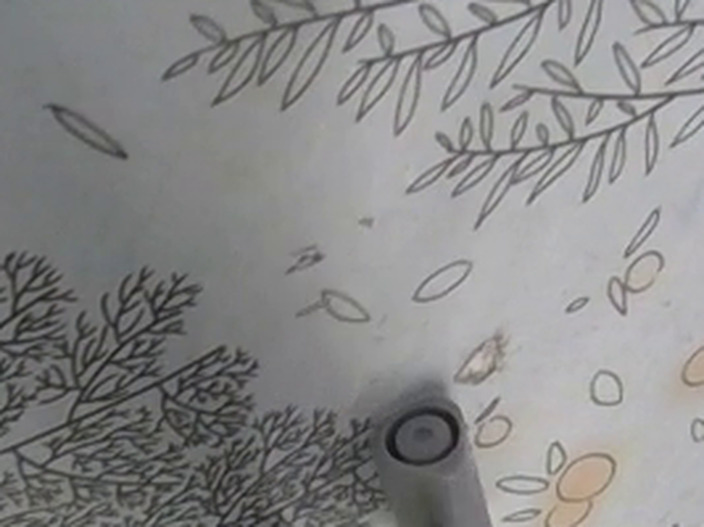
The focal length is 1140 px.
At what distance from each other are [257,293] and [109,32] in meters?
0.033

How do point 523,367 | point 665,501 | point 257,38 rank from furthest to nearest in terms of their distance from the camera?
1. point 665,501
2. point 523,367
3. point 257,38

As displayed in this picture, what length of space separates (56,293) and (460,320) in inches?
1.91

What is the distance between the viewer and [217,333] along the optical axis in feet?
0.395

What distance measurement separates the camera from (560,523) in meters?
0.170

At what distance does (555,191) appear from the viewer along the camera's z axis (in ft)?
0.426

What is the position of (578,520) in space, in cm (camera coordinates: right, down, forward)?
(3.5, 4.0, 17.2)

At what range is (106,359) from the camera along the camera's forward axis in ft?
0.381

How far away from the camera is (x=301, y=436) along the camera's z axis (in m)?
0.135

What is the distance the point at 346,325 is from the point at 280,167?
0.023m

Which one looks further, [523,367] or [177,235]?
[523,367]

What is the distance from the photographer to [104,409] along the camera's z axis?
120 millimetres

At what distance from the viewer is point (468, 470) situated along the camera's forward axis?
0.149 meters

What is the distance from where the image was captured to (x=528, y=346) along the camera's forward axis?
0.470 ft

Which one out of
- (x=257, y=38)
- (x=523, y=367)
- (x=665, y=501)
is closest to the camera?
(x=257, y=38)

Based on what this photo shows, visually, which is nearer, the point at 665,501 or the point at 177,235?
the point at 177,235

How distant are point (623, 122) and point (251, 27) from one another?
0.047 m

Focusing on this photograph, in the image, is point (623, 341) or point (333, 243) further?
point (623, 341)

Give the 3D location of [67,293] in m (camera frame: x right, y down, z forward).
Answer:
(-0.027, 0.003, 0.110)

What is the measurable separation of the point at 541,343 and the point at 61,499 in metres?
0.062

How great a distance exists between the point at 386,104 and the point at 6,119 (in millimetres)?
36

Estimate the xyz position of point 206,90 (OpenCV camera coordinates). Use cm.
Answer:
(-1.3, -1.5, 10.4)

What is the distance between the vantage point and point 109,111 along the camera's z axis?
10.1cm
